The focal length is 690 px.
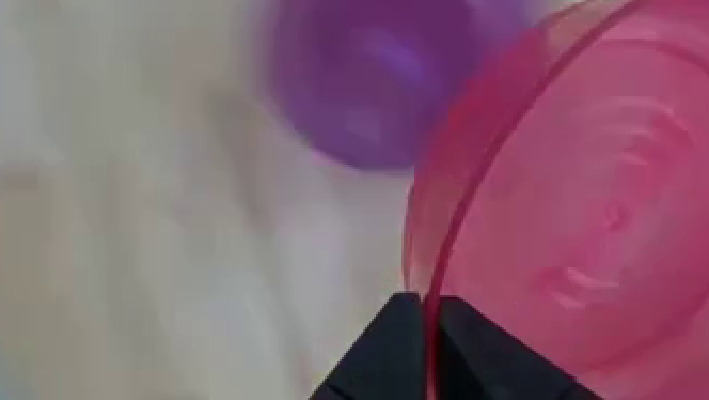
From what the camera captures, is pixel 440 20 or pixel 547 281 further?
pixel 440 20

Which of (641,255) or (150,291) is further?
(150,291)

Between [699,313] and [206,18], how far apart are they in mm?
264

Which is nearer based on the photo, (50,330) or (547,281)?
(547,281)

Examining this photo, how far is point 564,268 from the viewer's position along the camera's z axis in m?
0.151

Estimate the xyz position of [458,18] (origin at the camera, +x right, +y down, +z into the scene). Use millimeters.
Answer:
(43, -75, 286)

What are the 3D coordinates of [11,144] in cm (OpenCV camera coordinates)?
(-16.7, -2.7, 34.4)

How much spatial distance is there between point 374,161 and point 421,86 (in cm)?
3.6

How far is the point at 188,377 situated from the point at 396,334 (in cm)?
26.1

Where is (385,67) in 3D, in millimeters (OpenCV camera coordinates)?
(13, -54, 287)

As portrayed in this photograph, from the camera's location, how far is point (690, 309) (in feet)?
0.518

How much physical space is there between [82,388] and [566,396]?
309mm

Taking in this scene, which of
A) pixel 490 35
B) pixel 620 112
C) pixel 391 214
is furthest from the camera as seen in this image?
pixel 391 214

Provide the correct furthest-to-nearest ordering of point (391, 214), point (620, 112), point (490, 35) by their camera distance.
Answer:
point (391, 214), point (490, 35), point (620, 112)

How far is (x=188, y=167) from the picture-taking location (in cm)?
33.6

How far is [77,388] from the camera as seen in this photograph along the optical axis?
13.08 inches

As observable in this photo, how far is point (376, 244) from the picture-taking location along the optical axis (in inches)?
12.80

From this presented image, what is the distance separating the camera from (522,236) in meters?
0.148

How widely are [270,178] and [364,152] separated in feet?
0.207

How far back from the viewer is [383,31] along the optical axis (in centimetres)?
28.8

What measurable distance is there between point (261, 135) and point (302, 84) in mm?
53

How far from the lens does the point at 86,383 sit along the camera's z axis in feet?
1.089

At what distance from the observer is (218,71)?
338 mm
